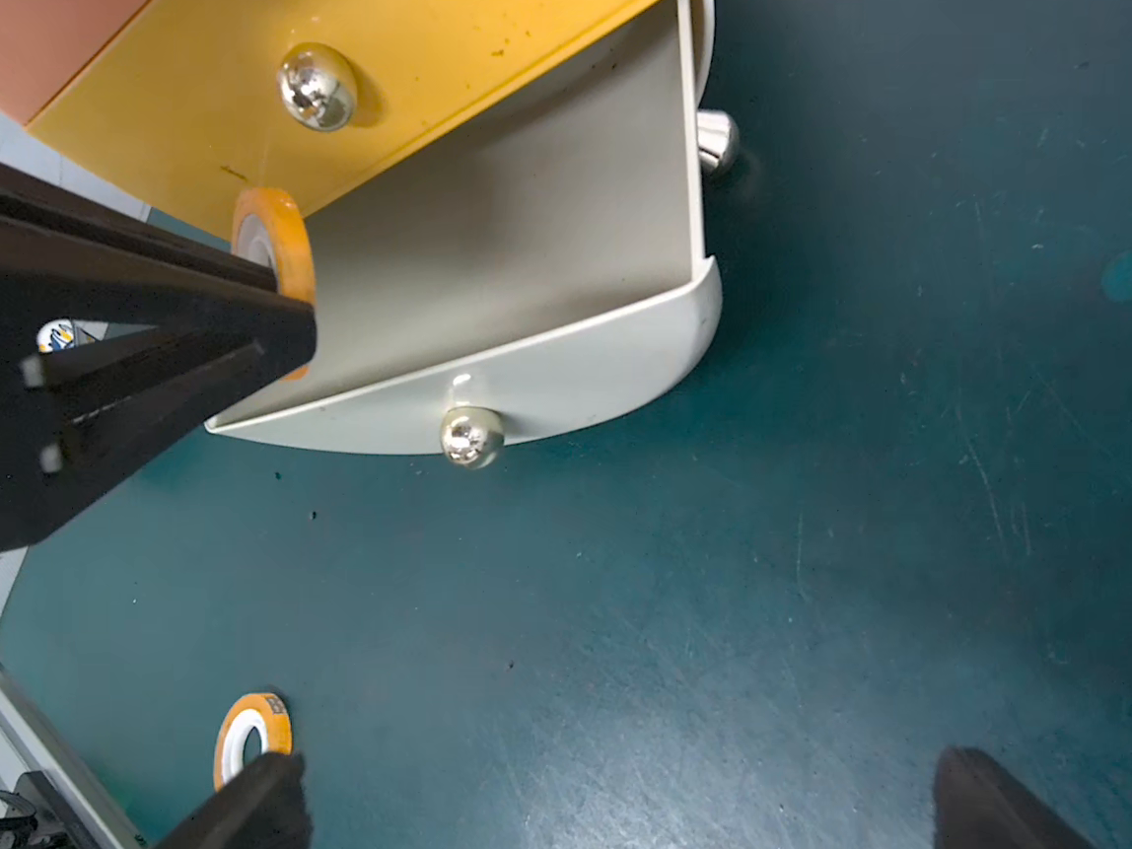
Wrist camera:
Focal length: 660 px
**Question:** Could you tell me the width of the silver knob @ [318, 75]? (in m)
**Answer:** around 0.022 metres

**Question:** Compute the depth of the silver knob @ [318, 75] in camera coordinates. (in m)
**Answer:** around 0.198 metres

